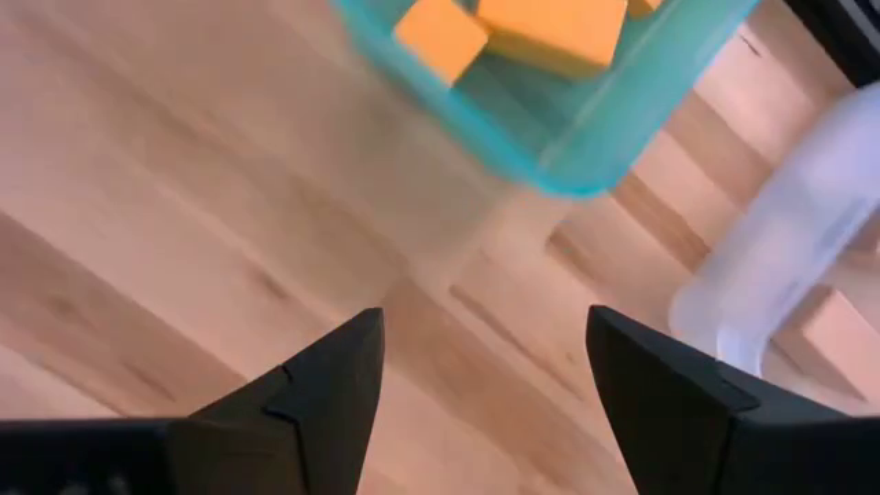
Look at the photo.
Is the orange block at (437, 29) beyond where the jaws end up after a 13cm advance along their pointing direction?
No
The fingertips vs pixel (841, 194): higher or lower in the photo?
Lower
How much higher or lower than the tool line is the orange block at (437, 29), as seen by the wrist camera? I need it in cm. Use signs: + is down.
-7.5
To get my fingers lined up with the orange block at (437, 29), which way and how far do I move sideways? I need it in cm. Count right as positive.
-1.5
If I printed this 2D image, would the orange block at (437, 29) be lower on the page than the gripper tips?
No
